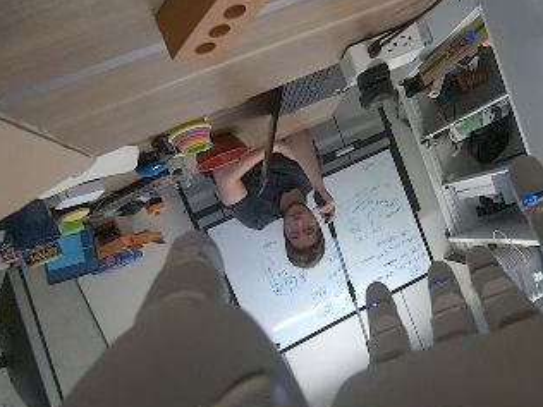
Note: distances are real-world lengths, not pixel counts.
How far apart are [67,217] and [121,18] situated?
91.0 cm

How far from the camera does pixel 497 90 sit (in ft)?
6.347

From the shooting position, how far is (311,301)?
2179 mm

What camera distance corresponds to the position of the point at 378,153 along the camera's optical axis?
7.341 ft

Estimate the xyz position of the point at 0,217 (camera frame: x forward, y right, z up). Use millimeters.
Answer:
(327, -190, -12)

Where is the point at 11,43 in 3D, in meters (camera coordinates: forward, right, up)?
(0.384, -0.208, 0.119)

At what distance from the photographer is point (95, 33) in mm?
407

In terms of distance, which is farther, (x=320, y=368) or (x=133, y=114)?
(x=320, y=368)

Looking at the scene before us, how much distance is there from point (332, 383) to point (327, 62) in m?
2.165

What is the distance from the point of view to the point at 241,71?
24.00 inches

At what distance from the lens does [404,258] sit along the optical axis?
7.207 ft

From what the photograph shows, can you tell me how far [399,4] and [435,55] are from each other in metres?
1.388

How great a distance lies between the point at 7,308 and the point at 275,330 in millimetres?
1373

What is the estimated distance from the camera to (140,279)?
2453 mm

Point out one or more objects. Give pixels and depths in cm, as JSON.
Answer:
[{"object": "block", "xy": [212, 0], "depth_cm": 34.4}]

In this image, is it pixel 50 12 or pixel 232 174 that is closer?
pixel 50 12

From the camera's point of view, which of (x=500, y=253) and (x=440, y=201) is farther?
(x=440, y=201)

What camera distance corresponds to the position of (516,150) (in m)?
1.946
